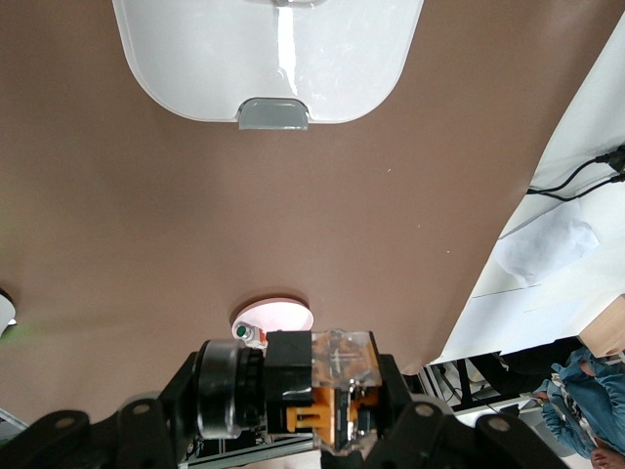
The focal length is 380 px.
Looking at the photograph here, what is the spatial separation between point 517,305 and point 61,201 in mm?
1107

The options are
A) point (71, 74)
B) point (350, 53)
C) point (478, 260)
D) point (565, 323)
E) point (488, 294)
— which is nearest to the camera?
point (350, 53)

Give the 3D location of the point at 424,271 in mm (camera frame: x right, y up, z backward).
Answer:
(242, -72, -842)

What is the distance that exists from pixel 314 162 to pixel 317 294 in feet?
1.117

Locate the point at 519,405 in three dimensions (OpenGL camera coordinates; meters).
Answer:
(0.991, -0.811, -1.828)

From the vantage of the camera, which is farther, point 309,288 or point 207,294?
point 309,288

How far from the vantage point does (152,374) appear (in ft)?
3.002

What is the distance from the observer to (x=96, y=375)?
0.865m

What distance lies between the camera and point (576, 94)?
58.6 cm

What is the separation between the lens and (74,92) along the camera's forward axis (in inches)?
17.08

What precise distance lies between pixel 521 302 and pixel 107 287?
103.5 cm

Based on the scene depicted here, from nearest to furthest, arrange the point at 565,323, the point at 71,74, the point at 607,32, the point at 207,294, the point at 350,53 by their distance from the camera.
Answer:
the point at 350,53, the point at 71,74, the point at 607,32, the point at 207,294, the point at 565,323

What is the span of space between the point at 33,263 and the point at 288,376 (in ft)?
2.113

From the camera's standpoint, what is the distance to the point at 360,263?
2.537 ft

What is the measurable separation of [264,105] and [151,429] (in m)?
0.288

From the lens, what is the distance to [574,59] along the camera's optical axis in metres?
0.538

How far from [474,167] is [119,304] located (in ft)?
2.269

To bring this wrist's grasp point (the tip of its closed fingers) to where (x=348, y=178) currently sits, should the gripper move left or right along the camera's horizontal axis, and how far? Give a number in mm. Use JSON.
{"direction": "right", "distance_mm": 63}

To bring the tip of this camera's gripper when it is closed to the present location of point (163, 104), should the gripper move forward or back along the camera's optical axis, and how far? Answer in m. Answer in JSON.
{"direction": "forward", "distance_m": 0.154}

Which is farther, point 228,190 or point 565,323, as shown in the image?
point 565,323

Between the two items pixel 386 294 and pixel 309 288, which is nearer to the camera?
pixel 309 288

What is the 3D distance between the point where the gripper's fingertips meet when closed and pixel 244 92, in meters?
0.251

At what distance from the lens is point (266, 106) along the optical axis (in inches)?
13.18

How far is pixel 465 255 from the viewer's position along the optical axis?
832mm

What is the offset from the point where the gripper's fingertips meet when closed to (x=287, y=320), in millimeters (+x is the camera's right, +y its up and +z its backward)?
(-52, -121, -681)

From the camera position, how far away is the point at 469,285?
3.047ft

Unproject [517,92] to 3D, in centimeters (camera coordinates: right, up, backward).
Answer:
(30.0, 21.8, -56.0)
